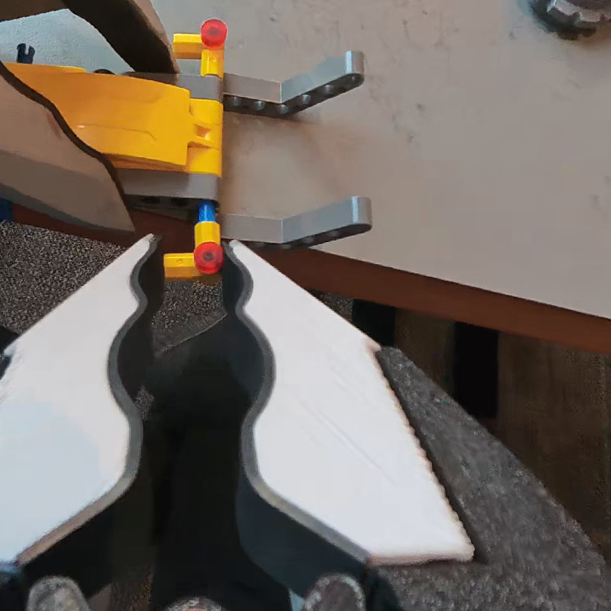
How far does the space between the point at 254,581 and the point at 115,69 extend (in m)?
0.204

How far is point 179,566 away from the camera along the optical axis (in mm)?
219

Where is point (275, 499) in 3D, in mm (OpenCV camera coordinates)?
(-5, 25, 71)

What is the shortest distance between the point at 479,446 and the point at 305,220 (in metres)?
0.087

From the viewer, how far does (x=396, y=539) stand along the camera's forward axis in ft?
0.227

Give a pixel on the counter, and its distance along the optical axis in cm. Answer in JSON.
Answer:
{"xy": [425, 89], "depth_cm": 20.5}

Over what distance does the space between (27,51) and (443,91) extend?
5.63 inches

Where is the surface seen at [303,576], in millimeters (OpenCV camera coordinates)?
(-1, 36, 73)

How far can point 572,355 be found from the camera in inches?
41.96

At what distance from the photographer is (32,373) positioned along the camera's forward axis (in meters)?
0.083

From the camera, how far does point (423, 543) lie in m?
0.070

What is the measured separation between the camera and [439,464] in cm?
8.1

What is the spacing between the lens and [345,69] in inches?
6.35

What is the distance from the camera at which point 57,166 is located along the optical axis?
11.3 cm
